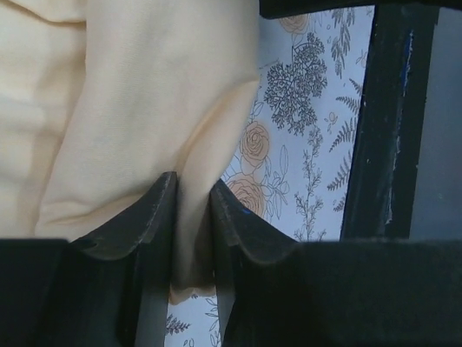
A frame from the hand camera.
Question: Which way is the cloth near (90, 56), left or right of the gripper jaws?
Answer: Left

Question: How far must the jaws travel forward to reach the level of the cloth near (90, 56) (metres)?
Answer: 0.024 m

